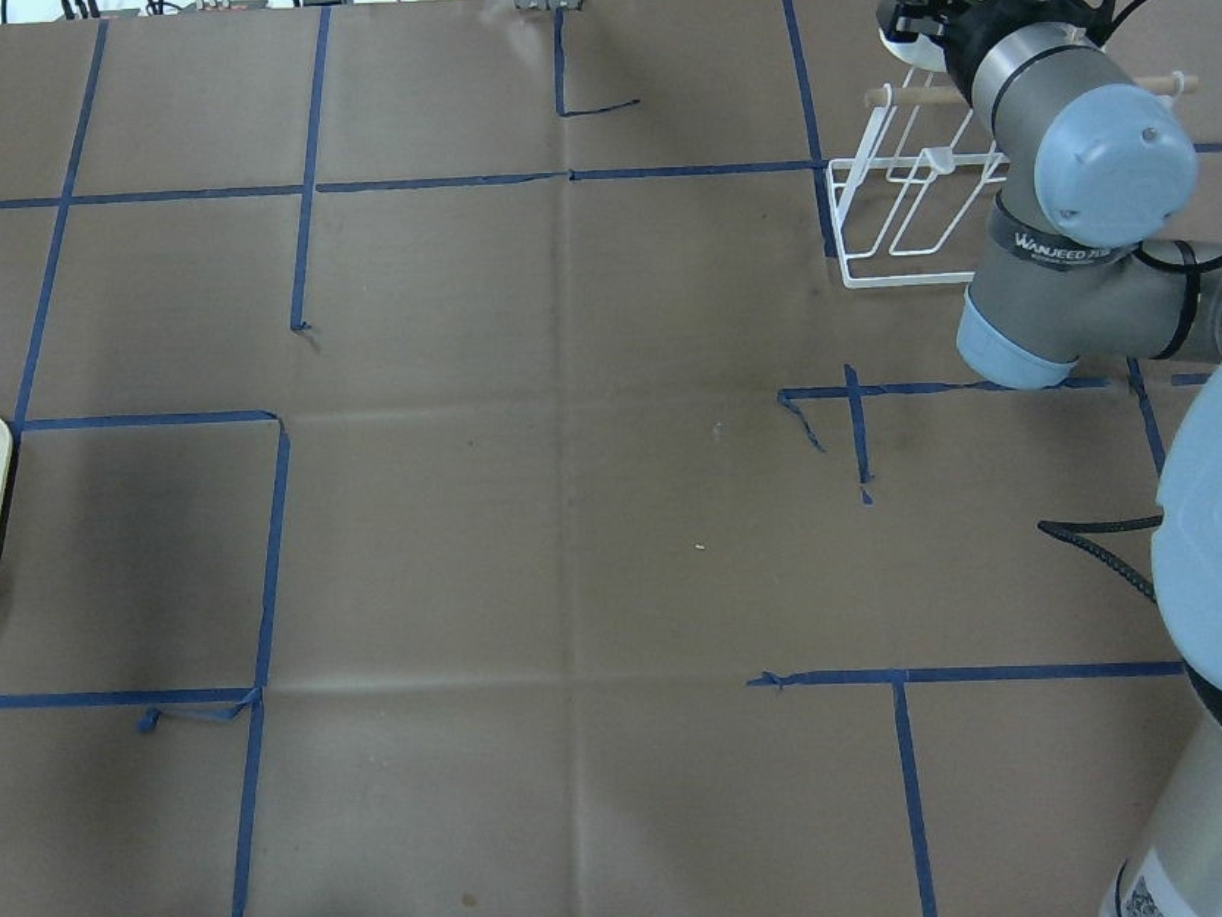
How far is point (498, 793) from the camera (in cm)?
75.7
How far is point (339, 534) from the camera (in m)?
0.846
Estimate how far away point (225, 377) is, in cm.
91.2
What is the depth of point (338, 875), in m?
0.741
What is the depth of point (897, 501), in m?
0.834
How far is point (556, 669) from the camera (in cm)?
79.3
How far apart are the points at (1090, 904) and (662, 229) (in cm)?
62.6
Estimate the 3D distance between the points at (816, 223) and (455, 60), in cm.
40.2
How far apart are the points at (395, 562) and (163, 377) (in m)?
0.280
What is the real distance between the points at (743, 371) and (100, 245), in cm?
61.9
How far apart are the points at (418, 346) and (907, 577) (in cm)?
45.4
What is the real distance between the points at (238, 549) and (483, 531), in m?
0.203
